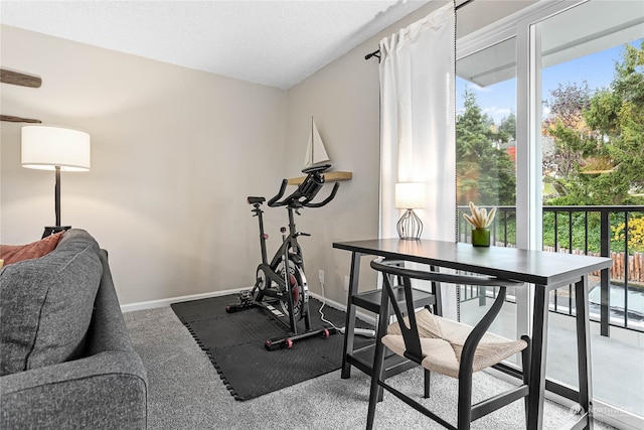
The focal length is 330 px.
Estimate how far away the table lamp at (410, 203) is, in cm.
217.2
